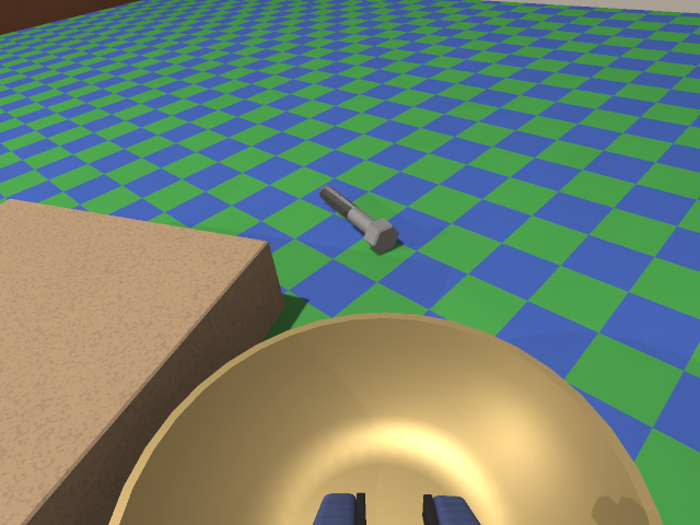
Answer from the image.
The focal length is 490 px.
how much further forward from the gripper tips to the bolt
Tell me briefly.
The bolt: 16.7 centimetres.
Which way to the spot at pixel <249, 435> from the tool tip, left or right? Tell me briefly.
left
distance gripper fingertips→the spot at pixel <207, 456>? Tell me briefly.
Something like 7.6 centimetres.
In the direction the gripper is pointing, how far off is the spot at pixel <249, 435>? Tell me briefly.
Roughly 5.7 centimetres.
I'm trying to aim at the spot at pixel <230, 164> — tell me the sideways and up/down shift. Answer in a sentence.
Adjust 10.5 centimetres left and 7.1 centimetres up.
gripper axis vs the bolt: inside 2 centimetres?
No
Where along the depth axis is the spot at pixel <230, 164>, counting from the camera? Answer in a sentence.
I'd say 38.2 centimetres.
